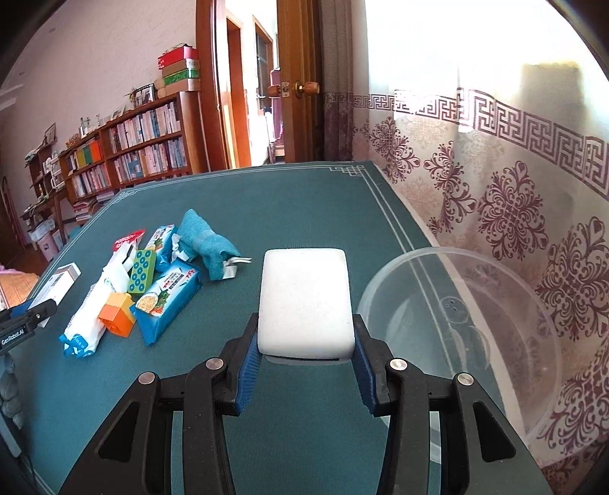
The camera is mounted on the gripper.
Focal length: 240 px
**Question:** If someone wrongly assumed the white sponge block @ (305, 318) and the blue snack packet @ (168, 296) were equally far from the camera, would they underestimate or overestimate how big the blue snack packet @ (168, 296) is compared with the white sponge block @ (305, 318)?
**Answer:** underestimate

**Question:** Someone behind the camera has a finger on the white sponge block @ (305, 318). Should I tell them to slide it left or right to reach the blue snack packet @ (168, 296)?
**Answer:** left

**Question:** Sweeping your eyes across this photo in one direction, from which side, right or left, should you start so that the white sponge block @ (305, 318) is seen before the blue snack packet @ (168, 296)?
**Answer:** right

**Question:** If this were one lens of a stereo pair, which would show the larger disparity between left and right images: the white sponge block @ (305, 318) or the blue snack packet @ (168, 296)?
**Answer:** the white sponge block

